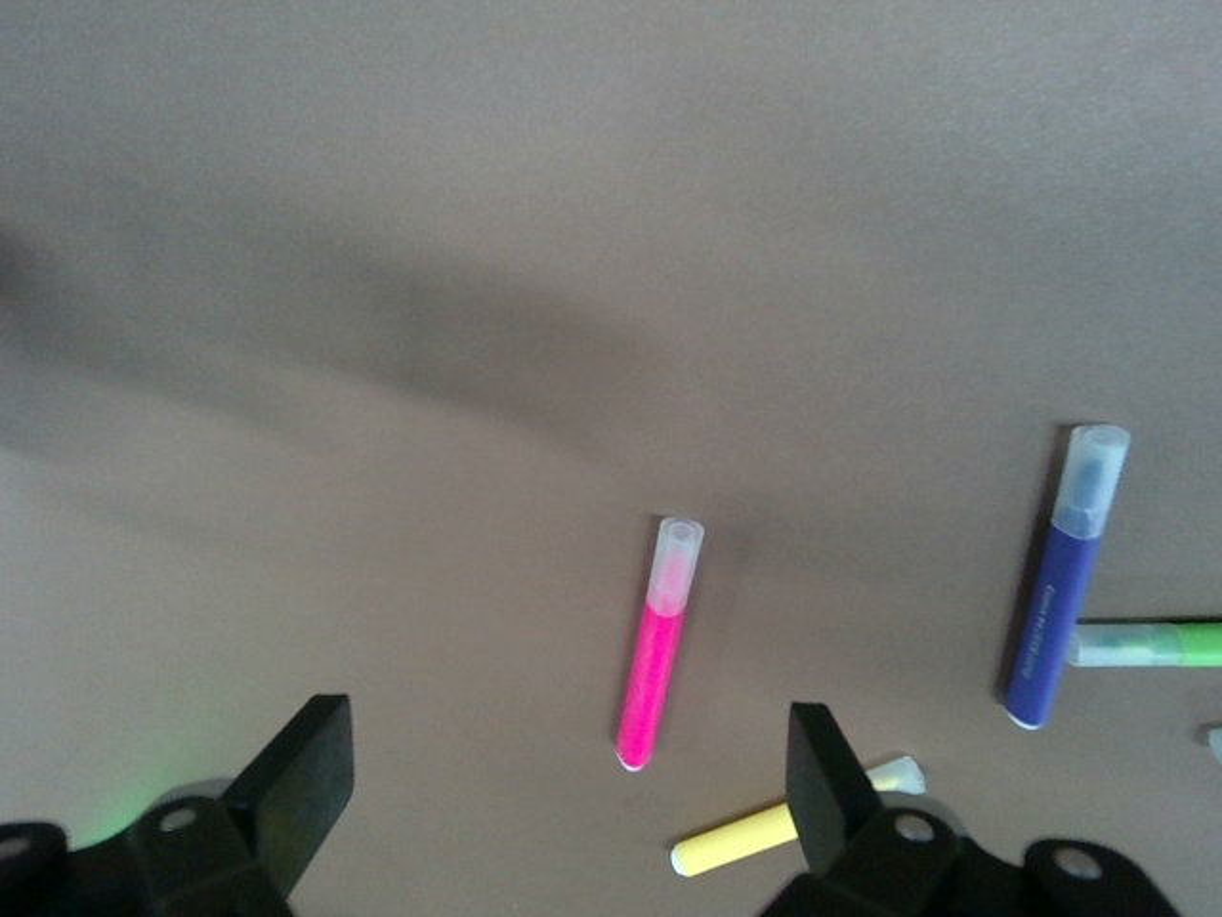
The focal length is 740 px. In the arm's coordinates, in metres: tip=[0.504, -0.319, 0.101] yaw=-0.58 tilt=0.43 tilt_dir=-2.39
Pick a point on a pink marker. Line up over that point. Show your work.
Pink marker: at (680, 535)
Spot straight below the gripper: (618, 495)
Error right in the picture ≈ 0.022 m
Error up in the picture ≈ -0.014 m
Picture right, in the arm's axes = (cos(yaw), sin(yaw)) = (cos(-0.58), sin(-0.58)) = (0.836, -0.548)
Picture up, in the arm's axes = (-sin(yaw), cos(yaw)) = (0.548, 0.836)
Move = error right * picture right + error up * picture up = 0.022 * (0.836, -0.548) + (-0.014) * (0.548, 0.836) = (0.011, -0.024) m
New position = tip + move = (0.504, -0.319) + (0.011, -0.024) = (0.515, -0.343) m
Distance to move = sqrt(0.011^2 + (-0.024)^2) = 0.026 m
Lined up to begin with (within 0.02 m)? 0.026 >= 0.02, so no
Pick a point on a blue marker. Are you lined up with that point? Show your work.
Blue marker: at (1096, 447)
Spot straight below the gripper: (618, 495)
Error right in the picture ≈ 0.148 m
Error up in the picture ≈ 0.028 m
Picture right, in the arm's axes = (cos(yaw), sin(yaw)) = (cos(-0.58), sin(-0.58)) = (0.836, -0.548)
Picture up, in the arm's axes = (-sin(yaw), cos(yaw)) = (0.548, 0.836)
Move = error right * picture right + error up * picture up = 0.148 * (0.836, -0.548) + 0.028 * (0.548, 0.836) = (0.139, -0.058) m
New position = tip + move = (0.504, -0.319) + (0.139, -0.058) = (0.643, -0.377) m
Distance to move = sqrt(0.139^2 + (-0.058)^2) = 0.151 m
Lined up (within 0.02 m)? 0.151 >= 0.02, so no
